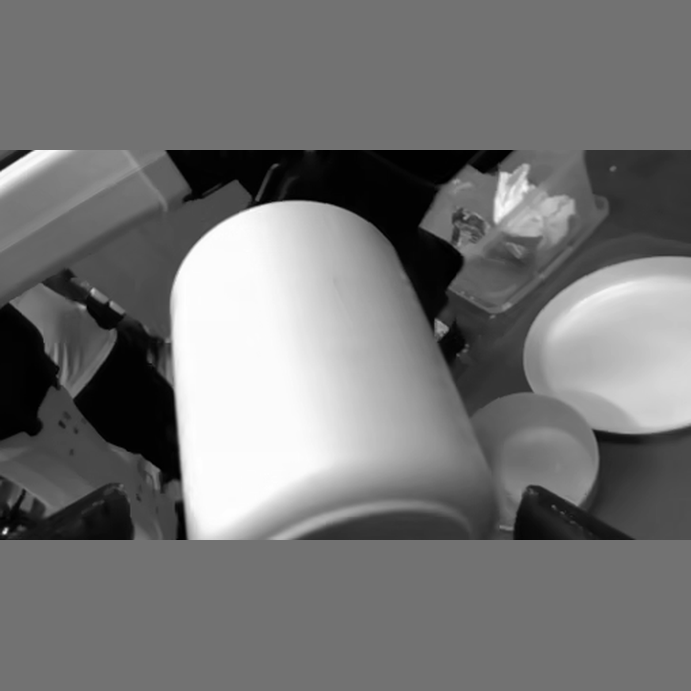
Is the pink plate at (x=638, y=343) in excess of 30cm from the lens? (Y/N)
Y

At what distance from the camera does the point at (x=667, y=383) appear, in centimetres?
Roughly 38.1cm

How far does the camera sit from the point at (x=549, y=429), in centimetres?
Roughly 40.1cm

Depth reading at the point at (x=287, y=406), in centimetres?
Roughly 7.5cm

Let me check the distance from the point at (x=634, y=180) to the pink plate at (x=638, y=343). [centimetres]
Roughly 24.3cm

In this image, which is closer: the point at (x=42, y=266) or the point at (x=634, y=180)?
The point at (x=42, y=266)

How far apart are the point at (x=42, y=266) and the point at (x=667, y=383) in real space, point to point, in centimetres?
Roughly 46.5cm

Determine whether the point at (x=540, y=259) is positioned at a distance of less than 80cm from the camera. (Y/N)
Y

